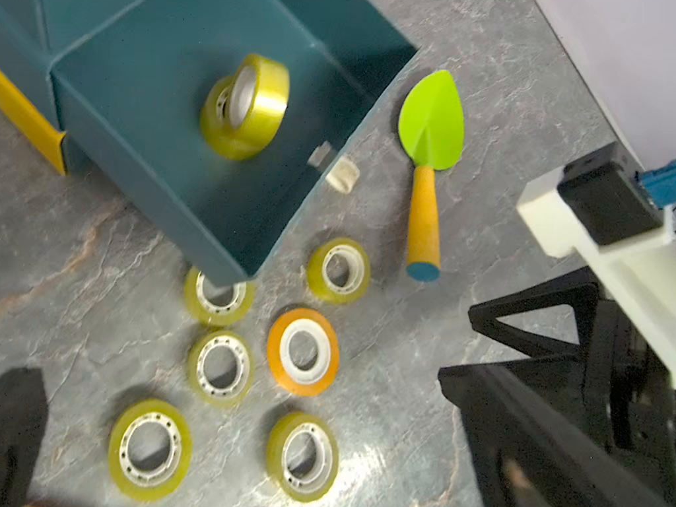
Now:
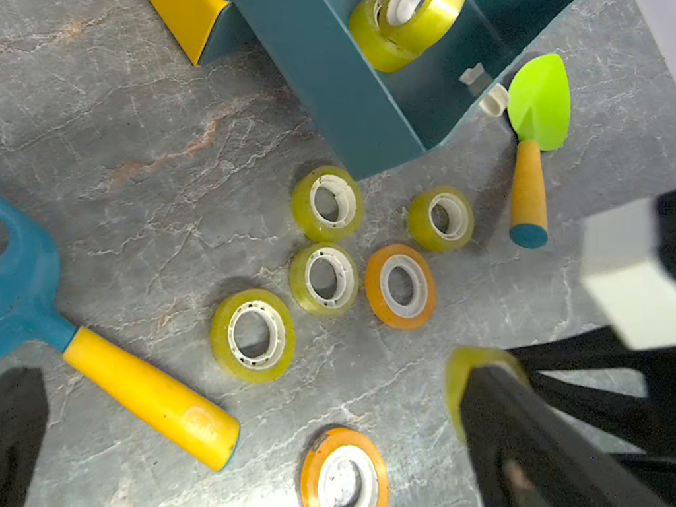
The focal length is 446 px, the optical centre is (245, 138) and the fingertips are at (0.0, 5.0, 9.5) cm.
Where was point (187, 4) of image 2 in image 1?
[35, 130]
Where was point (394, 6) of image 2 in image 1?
[233, 104]
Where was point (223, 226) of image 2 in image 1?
[112, 337]
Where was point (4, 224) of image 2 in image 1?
out of view
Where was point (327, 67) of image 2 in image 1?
[154, 200]
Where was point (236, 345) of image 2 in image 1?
[132, 462]
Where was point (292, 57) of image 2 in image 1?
[127, 185]
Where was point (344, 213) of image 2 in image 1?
[236, 293]
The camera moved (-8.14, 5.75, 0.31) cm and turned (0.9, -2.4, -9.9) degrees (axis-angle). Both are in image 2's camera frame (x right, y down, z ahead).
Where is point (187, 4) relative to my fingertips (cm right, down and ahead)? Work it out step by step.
In image 1: (35, 130)
Lens distortion: small
Without the rotation = (35, 130) rotated by (-0.9, 2.4, 9.9) degrees = (61, 103)
Shift in x = 61 - 187 = -126 px
Pixels from centre = 61 - 245 = -184 px
Depth = (focal length · move right - pixels from centre · move ahead) / shift = (446 · (-8.14) - (-184) · 0.31) / (-126) = (-3630.44 - (-57.04)) / (-126) = -3573.4 / (-126) = 28.4 cm
Right of the camera ≈ -3.7 cm
Down from the camera ≈ -7.9 cm
From the fingertips = (right, down, depth) - fingertips = (-3.7, -7.9, 28.4) - (0.0, 5.0, 9.5) = (-3.7, -12.9, 18.9) cm
Is that point where the fingertips would close? no
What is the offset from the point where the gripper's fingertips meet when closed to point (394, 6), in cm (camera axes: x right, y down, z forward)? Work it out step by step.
In image 1: (233, 104)
Lens distortion: small
Without the rotation = (233, 104) rotated by (-0.9, 2.4, 9.9) degrees = (257, 111)
Shift in x = 257 - 394 = -137 px
Pixels from centre = 257 - 245 = 12 px
Depth = (focal length · move right - pixels from centre · move ahead) / shift = (446 · (-8.14) - 12 · 0.31) / (-137) = (-3630.44 - 3.72) / (-137) = -3634.16 / (-137) = 26.5 cm
Right of the camera ≈ 8.9 cm
Down from the camera ≈ -7.4 cm
From the fingertips = (right, down, depth) - fingertips = (8.9, -7.4, 26.5) - (0.0, 5.0, 9.5) = (8.9, -12.4, 17.0) cm
Is that point where the fingertips would close? no
